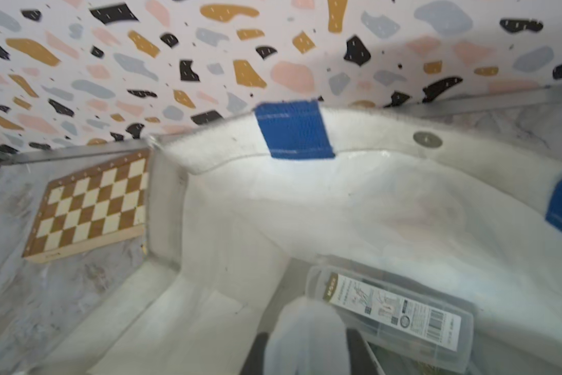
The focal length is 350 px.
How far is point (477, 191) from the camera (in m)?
0.17
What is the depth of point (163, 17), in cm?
40.3
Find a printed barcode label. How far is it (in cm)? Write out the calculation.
Location: (351, 293)
Endpoints: (326, 287), (458, 334)
Size in pixels = √((458 - 326)² + (334 - 287)²) = 140 px
Real size ≈ 10.9 cm
Distance = focal length × real size / size in pixels = 350 × 10.9 / 140 = 27.2 cm
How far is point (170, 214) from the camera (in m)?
0.20
